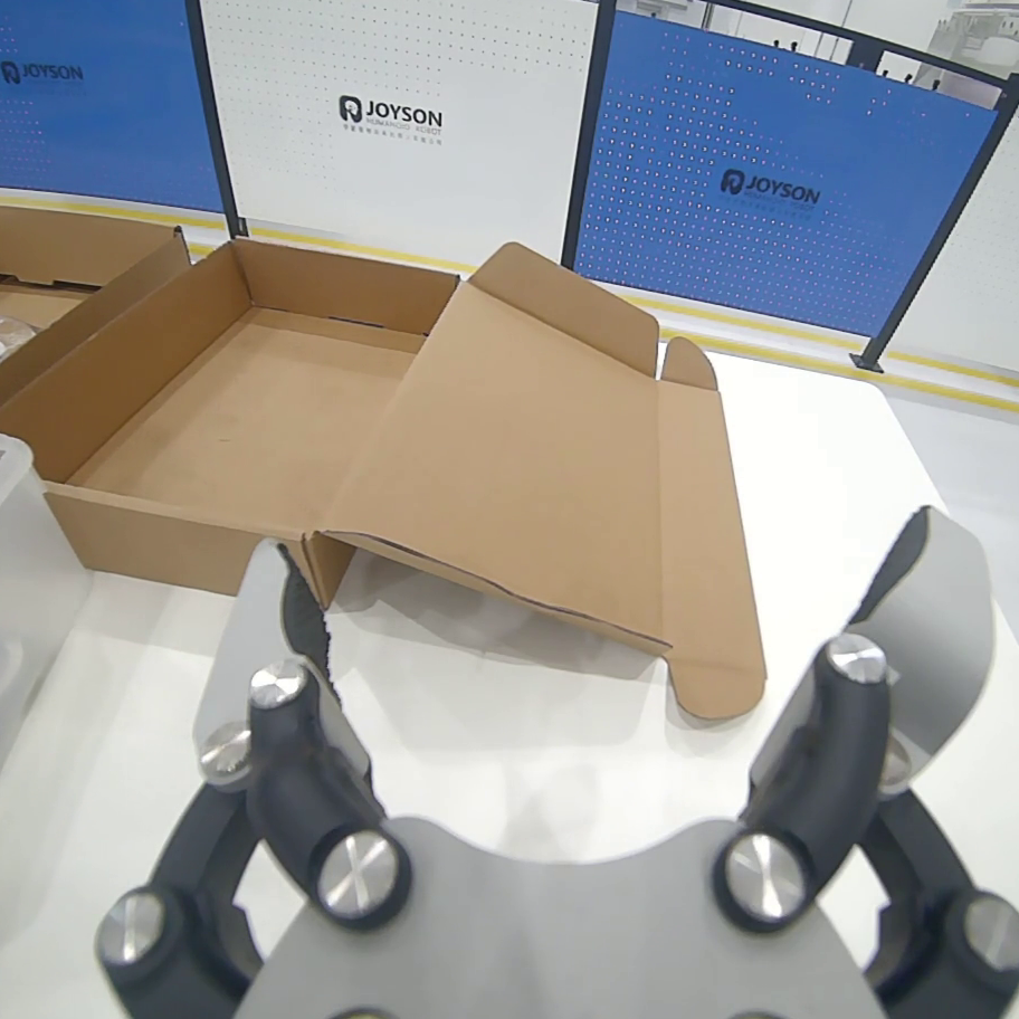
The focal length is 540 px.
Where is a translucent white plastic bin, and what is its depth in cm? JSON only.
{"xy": [16, 581], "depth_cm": 22.7}
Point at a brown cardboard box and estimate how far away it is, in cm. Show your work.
Position in the image: (516, 454)
Edge pixels: (76, 350), (737, 512)
Apparent span = √((737 - 76)² + (512 - 350)²) = 681 px
Actual span ≈ 47.9 cm
Depth = focal length × actual span / apparent span = 540 × 47.9 / 681 = 38.0 cm
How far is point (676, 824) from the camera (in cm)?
25.9
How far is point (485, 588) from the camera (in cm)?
26.9
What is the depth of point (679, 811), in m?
0.263
